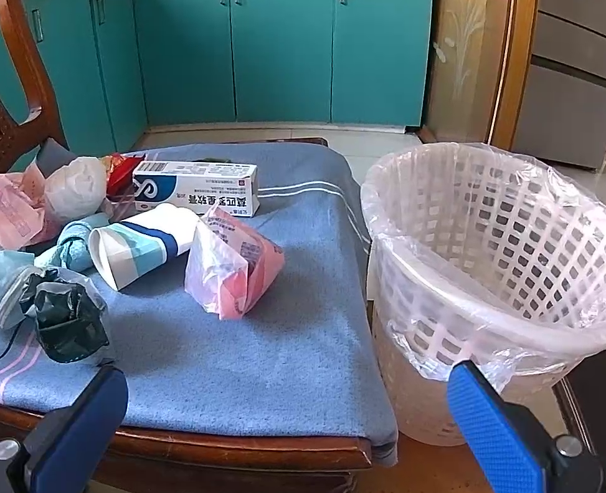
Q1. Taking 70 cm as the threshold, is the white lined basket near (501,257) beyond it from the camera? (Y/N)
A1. N

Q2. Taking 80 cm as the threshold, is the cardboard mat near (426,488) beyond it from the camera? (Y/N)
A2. N

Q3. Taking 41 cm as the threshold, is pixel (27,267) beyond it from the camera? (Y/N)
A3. N

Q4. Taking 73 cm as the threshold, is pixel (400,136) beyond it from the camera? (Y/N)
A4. Y

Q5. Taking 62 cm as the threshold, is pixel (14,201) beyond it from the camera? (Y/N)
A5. N

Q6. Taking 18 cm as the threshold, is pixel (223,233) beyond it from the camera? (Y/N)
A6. Y

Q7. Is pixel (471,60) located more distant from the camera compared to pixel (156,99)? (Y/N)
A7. N

